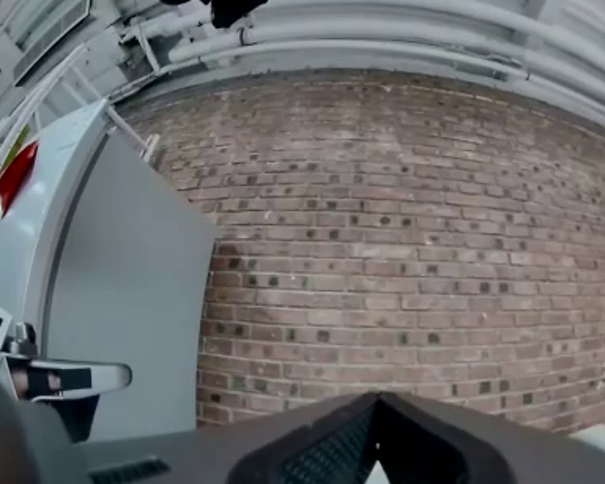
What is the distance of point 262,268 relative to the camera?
2.836 feet

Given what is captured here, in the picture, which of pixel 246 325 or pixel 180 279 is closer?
pixel 180 279

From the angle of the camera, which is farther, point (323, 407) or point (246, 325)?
point (246, 325)

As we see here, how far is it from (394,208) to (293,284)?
0.45m

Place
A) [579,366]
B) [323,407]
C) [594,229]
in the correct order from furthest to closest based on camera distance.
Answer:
[594,229] > [579,366] > [323,407]

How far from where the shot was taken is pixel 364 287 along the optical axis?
753 millimetres

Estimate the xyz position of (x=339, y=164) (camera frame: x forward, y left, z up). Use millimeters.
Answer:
(951, -138, 314)

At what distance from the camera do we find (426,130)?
0.94 meters

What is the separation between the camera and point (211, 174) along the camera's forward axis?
1.09m

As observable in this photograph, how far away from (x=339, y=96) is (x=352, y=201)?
618 millimetres

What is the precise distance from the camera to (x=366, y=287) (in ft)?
2.47

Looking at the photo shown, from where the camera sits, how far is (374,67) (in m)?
1.17

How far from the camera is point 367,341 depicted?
690 millimetres

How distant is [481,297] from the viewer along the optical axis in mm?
635

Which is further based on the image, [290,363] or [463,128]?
[463,128]

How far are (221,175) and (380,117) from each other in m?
0.75

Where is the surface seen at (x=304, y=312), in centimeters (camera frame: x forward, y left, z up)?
(77.3, -0.2, -23.1)

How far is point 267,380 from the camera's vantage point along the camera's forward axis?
2.380 ft

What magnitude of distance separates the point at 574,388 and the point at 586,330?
0.815ft

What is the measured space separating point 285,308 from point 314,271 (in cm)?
15.4

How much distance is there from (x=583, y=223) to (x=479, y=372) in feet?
2.91

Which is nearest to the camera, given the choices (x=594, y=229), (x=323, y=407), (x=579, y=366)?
(x=323, y=407)

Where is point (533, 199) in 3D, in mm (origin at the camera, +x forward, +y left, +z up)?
(701, -952, 221)
